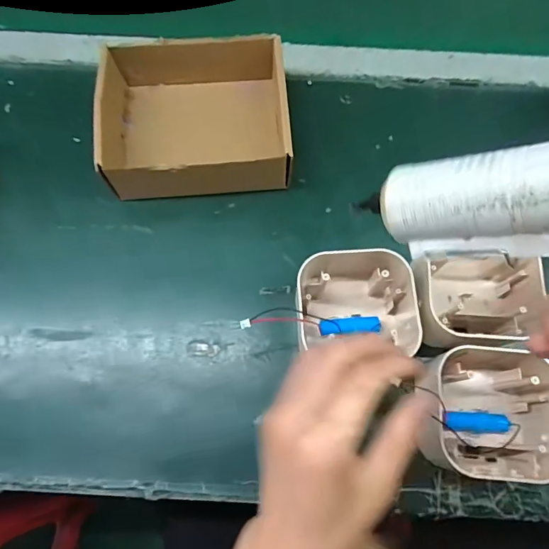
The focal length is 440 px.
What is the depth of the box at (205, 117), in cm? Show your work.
Opposite edges: (93, 117), (289, 117)
Real span ≈ 18.5 cm
Apparent span = 289 - 93 = 196 px
Distance = focal length × real span / apparent span = 440 × 18.5 / 196 = 41.5 cm
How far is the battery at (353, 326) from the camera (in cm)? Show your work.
Opposite edges: (318, 327), (381, 322)
Real span ≈ 5.4 cm
Apparent span = √((381 - 318)² + (327 - 322)²) = 63 px
Distance = focal length × real span / apparent span = 440 × 5.4 / 63 = 37.7 cm
